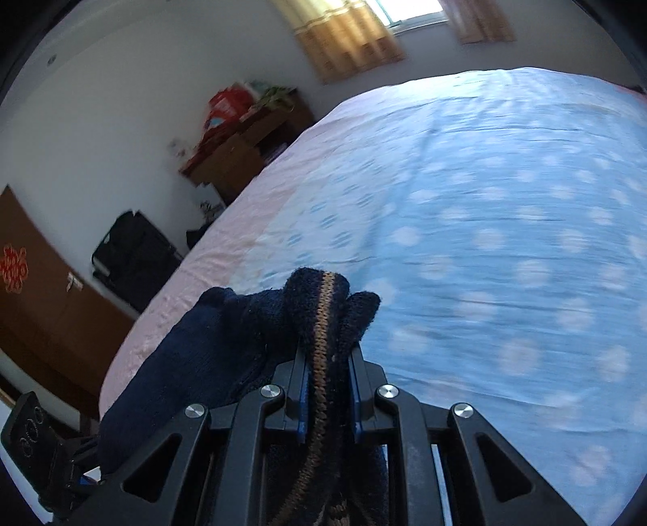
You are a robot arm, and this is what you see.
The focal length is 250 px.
Q: Please compare the spot at pixel (239, 174) and the spot at pixel (322, 167) and say which is nearer to the camera.
A: the spot at pixel (322, 167)
Q: Please compare the spot at pixel (187, 257) and the black bag at (133, 255) and say which is nearer to the camera.
A: the spot at pixel (187, 257)
Q: Please compare the spot at pixel (384, 276) and the spot at pixel (413, 336) and say which is nearer to the camera.
A: the spot at pixel (413, 336)
Q: Please compare the spot at pixel (484, 150) and the spot at pixel (472, 317) and say which is nearer to the camera.
A: the spot at pixel (472, 317)
Q: How far apart, point to point, are the black bag at (133, 255) and the spot at pixel (413, 336)?
A: 72.5 in
